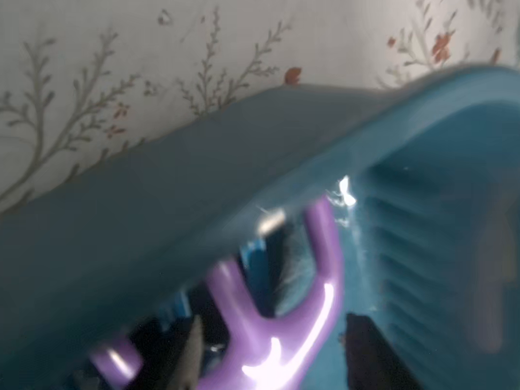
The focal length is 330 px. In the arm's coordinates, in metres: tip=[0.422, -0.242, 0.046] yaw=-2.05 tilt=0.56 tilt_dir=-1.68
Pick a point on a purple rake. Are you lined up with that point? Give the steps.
Purple rake: at (270, 367)
Where the gripper would land: (244, 300)
Offset right in the picture ~ 0.007 m
Offset up in the picture ~ -0.026 m
Picture right, in the arm's axes = (cos(yaw), sin(yaw)) = (cos(-2.05), sin(-2.05)) = (-0.461, -0.887)
Picture up, in the arm's axes = (-sin(yaw), cos(yaw)) = (0.887, -0.461)
Move = offset right * picture right + offset up * picture up = 0.007 * (-0.461, -0.887) + (-0.026) * (0.887, -0.461) = (-0.026, 0.006) m
New position = tip + move = (0.422, -0.242) + (-0.026, 0.006) = (0.396, -0.236) m
Length of the move = sqrt((-0.026)**2 + 0.006**2) = 0.027 m
Lined up (within 0.02 m)? 0.027 >= 0.02, so no
